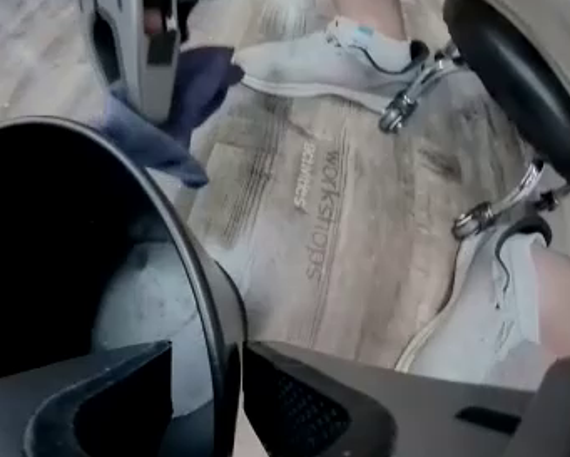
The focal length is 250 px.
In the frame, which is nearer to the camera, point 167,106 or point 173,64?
point 173,64

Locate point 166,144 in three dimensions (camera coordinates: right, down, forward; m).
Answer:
(-0.079, -0.059, 0.154)

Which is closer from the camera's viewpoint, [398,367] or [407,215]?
[398,367]

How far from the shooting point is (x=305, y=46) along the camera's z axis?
1.165 ft

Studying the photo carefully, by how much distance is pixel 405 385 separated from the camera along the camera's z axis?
0.205 feet

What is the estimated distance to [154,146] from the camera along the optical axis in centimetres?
15.1

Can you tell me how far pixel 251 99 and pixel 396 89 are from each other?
0.24m

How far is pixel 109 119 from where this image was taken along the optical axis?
0.13 metres

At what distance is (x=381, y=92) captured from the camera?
38.8 cm

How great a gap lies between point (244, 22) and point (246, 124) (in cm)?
30.3

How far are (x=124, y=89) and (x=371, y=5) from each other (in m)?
0.35

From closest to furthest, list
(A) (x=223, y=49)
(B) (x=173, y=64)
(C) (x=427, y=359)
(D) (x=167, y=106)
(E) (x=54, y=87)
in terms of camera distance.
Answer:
(B) (x=173, y=64), (D) (x=167, y=106), (A) (x=223, y=49), (C) (x=427, y=359), (E) (x=54, y=87)

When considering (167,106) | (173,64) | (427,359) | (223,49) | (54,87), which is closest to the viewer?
(173,64)

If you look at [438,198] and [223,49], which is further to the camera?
[438,198]

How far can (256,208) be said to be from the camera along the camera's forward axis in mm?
349

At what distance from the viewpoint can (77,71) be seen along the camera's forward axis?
37.1cm

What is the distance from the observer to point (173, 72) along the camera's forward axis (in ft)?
0.45

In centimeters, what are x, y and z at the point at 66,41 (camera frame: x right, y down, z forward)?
(-53.7, -50.9, 39.7)

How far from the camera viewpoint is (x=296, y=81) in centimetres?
39.1

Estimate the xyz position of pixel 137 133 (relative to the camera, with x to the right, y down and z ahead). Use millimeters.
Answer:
(-95, -65, 141)

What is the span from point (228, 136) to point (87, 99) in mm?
305

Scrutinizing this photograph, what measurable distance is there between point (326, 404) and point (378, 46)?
1.362 ft

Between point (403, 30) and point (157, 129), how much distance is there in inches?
15.14
